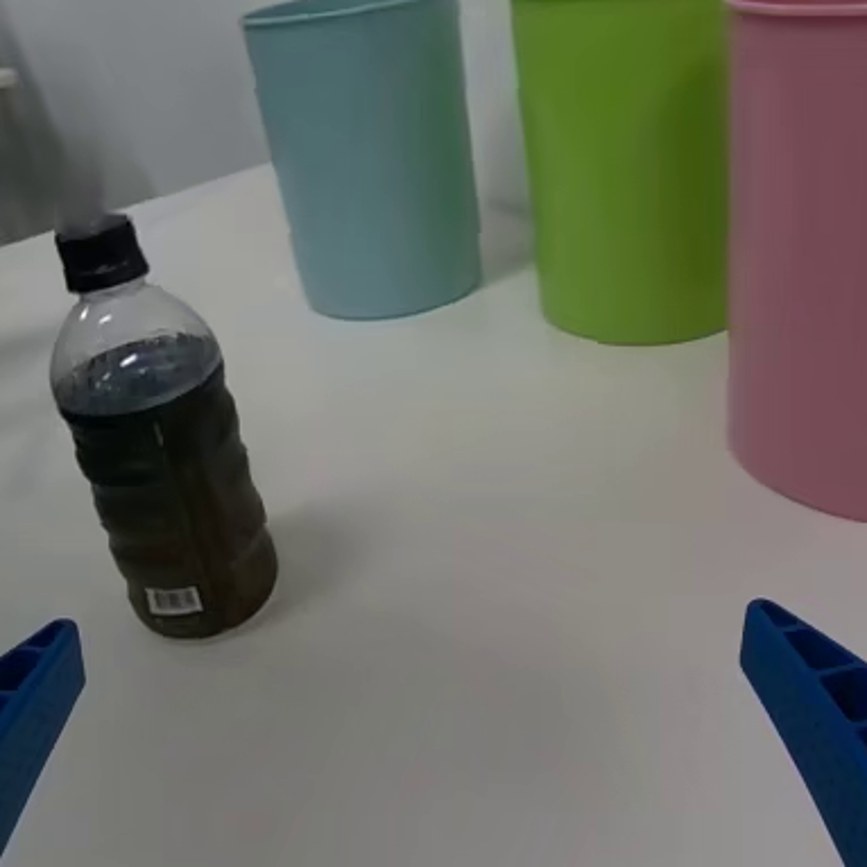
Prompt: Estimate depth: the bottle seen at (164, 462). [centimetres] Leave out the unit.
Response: 35.0

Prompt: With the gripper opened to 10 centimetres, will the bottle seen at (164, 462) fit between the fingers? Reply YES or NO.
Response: YES

